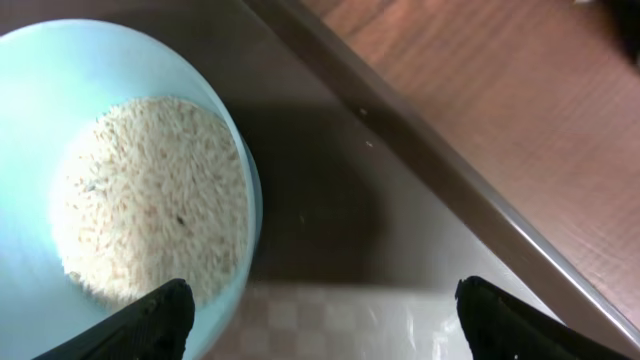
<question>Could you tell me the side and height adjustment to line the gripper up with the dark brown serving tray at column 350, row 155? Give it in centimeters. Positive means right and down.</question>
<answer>[+1.2, -2.2]</answer>
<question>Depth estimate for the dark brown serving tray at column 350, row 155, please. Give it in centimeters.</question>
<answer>13.5</answer>
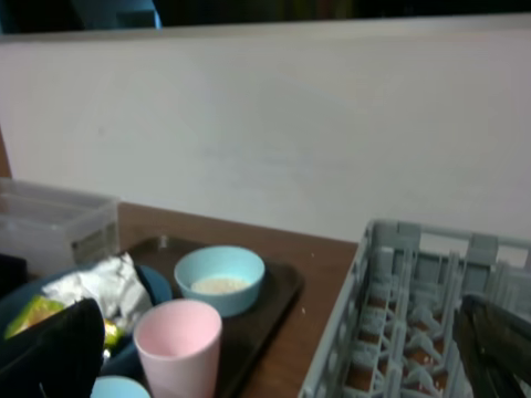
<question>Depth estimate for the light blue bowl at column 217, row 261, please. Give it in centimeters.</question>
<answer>53.0</answer>
